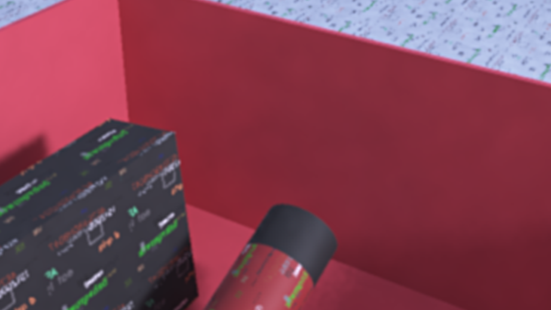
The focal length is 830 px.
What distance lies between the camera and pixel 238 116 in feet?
2.435

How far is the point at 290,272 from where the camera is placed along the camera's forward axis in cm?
58.6

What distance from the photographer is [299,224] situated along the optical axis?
60.5 centimetres

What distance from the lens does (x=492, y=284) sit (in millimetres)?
678

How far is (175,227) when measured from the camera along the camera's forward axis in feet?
2.142

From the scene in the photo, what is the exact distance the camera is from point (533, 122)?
1.962 feet

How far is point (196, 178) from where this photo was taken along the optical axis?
806 mm

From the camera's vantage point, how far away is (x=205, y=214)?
2.677 ft

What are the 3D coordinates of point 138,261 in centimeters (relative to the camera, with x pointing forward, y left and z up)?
(62.0, 10.2, -8.0)

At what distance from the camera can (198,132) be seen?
0.777 meters

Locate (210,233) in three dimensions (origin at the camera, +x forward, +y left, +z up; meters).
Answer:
(0.789, 0.062, -0.075)
